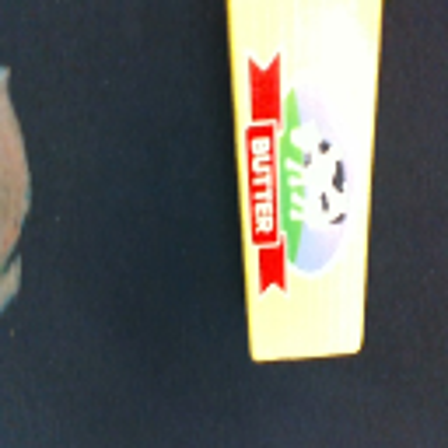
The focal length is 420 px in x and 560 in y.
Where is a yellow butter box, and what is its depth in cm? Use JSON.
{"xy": [306, 71], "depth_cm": 10.1}
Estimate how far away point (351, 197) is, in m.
0.11
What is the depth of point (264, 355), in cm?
12.7
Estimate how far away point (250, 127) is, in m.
0.11
